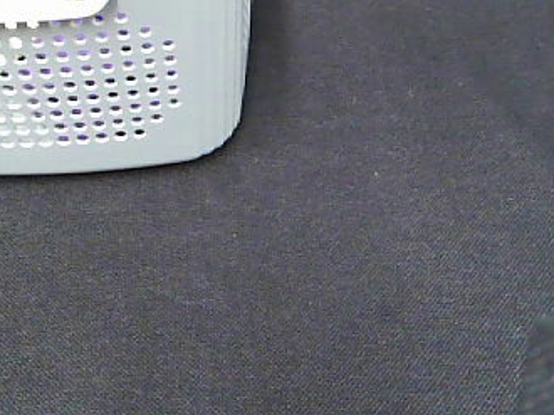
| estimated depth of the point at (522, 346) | 16 in |
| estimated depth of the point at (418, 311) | 16 in |
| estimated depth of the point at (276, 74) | 20 in |
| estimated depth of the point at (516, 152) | 19 in |
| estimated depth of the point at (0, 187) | 18 in |
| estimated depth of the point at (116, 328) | 16 in |
